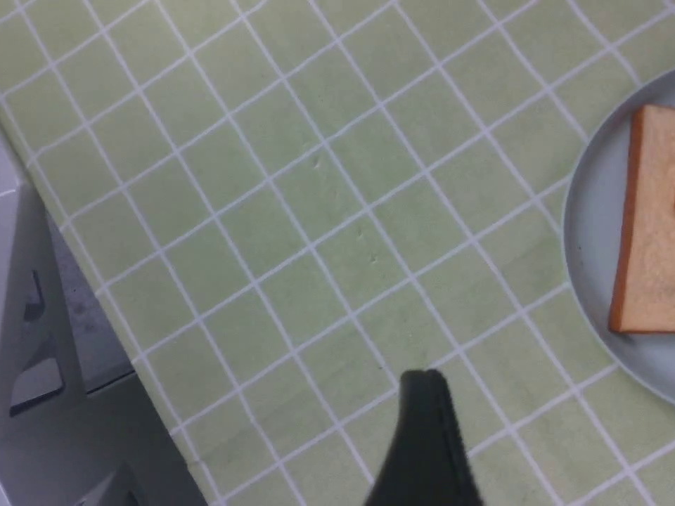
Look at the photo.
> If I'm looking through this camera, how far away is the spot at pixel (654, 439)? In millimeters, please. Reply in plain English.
From where the picture was taken, the spot at pixel (654, 439) is about 332 millimeters away.
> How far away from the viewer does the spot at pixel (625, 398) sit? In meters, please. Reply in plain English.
In this image, the depth of the spot at pixel (625, 398) is roughly 0.336 meters.
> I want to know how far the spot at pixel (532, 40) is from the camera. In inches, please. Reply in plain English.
Along the camera's viewing axis, the spot at pixel (532, 40) is 14.5 inches out.
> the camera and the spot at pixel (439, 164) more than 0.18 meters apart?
Yes.
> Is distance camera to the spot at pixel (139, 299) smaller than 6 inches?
No.
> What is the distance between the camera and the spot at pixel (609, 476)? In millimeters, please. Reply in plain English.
From where the picture was taken, the spot at pixel (609, 476) is about 332 millimeters away.
